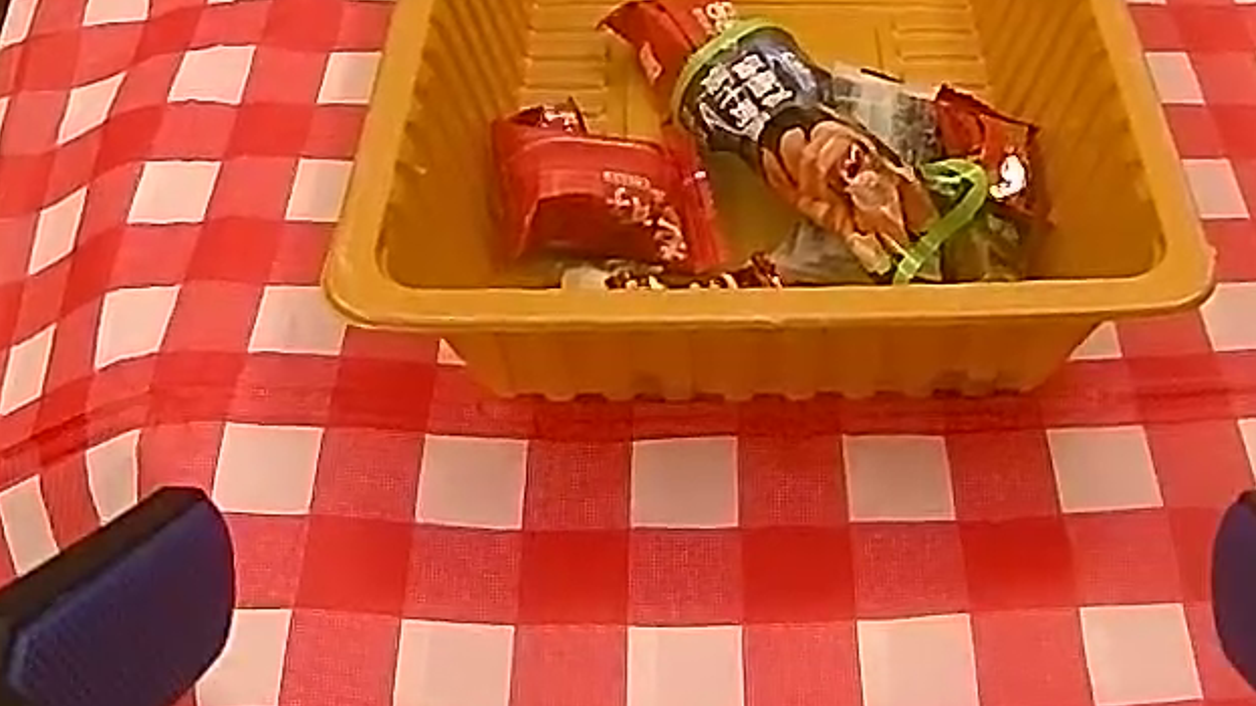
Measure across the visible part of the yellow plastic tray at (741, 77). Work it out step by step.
True size ~ 21.1 cm
Edges: (378, 77), (1148, 77)
Size in pixels = 1148 - 378 = 770 px
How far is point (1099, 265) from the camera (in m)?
0.390
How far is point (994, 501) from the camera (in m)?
0.373
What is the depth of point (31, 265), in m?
0.472
